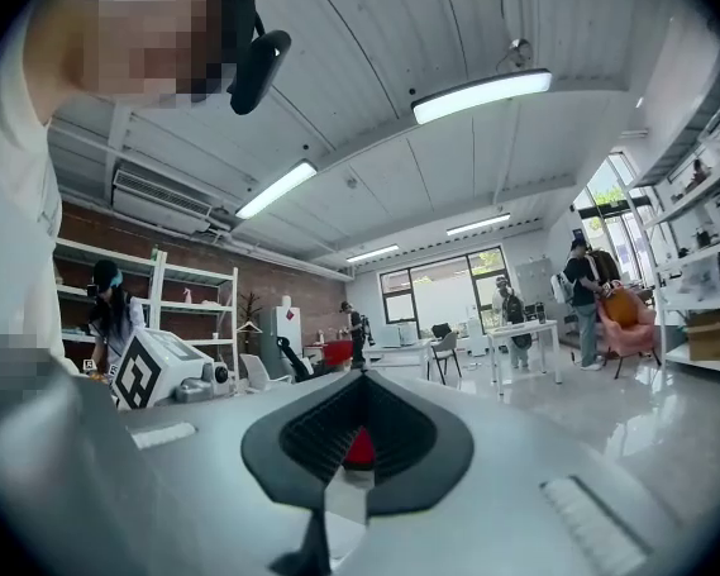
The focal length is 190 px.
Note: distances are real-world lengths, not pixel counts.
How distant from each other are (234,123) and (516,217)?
5158 mm

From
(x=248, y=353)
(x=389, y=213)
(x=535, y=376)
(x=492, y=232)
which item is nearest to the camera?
(x=535, y=376)

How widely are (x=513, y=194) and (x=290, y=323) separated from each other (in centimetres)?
433.2

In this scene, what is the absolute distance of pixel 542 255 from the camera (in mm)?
3457

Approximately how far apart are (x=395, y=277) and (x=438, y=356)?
2.606 m

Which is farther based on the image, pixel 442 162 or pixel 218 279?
pixel 218 279

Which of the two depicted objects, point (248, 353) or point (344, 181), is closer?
point (344, 181)

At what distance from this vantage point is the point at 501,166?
6.102 feet

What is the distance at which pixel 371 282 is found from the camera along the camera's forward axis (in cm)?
508.5

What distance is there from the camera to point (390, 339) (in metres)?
2.170

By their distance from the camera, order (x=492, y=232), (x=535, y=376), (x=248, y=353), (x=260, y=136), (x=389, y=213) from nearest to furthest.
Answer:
(x=260, y=136) → (x=535, y=376) → (x=248, y=353) → (x=389, y=213) → (x=492, y=232)

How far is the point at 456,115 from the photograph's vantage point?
1323 millimetres

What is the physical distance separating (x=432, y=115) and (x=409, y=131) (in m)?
0.287

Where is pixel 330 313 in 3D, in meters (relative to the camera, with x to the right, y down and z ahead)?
(-0.790, 0.688, 5.150)

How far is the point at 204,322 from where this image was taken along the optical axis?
2392mm

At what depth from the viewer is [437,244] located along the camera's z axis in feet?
15.256

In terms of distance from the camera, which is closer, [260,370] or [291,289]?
[260,370]

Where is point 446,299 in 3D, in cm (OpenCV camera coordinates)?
(217.9, 30.2, 458.3)

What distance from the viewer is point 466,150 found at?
174.9 cm

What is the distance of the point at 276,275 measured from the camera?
381.3cm

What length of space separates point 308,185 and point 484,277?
4.434 meters

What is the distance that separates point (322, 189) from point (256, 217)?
1.218m

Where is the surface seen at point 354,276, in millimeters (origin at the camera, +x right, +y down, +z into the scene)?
(-142, -313, 5243)
